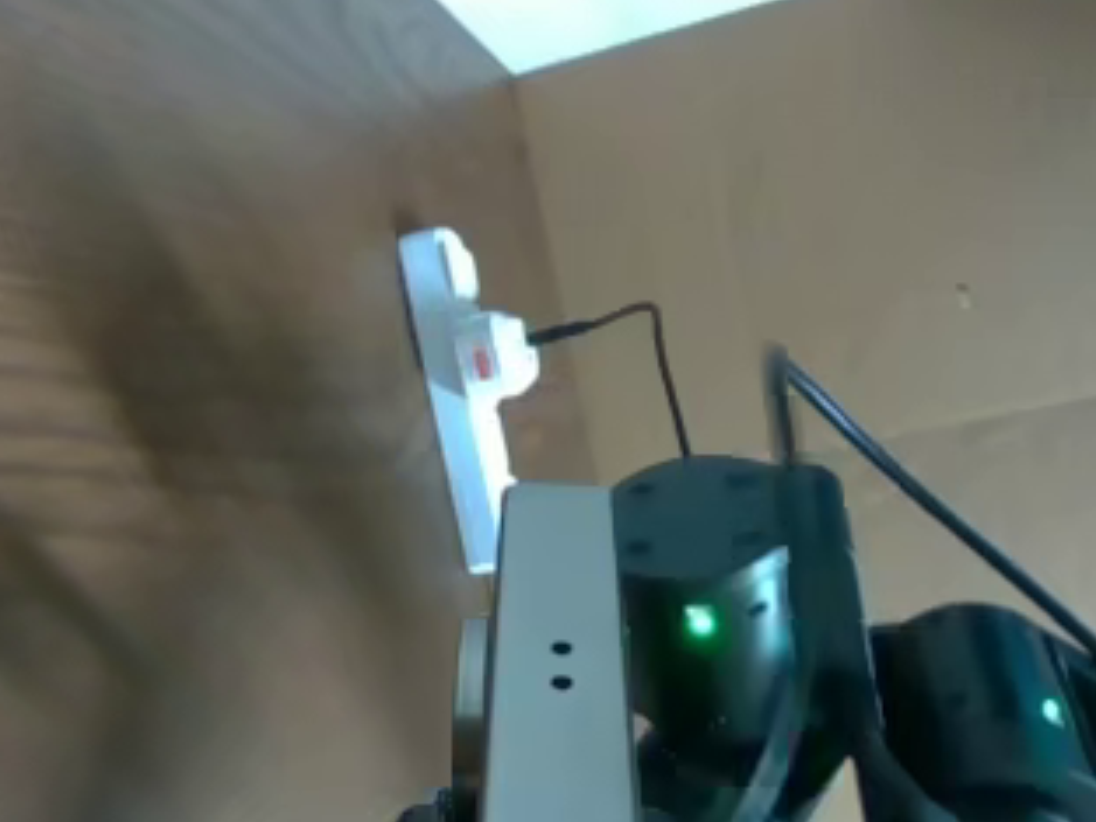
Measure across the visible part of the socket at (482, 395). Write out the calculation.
Actual size ≈ 6.3 cm
Edge pixels: (432, 407), (534, 384)
Size in the image = √((534 - 432)² + (407 - 384)²) = 105 px
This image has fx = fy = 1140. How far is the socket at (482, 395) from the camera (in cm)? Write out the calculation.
Distance from the camera = focal length × actual size / size in the image = 1140 × 6.3 / 105 = 68.4 cm
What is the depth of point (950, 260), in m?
1.013
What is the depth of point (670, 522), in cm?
30.3
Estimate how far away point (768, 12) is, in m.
1.034
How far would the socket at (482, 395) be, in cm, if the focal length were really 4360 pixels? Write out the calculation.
Distance from the camera = focal length × actual size / size in the image = 4360 × 6.3 / 105 = 261.6 cm
